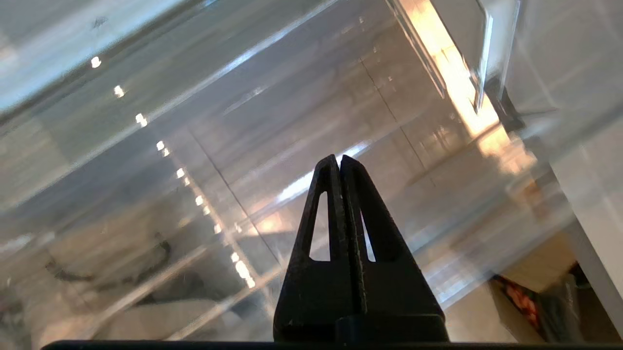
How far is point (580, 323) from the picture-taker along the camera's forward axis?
36.03 inches

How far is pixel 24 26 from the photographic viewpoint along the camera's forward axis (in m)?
0.238

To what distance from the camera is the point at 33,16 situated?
0.775 feet

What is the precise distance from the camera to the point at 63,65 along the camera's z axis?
9.30 inches
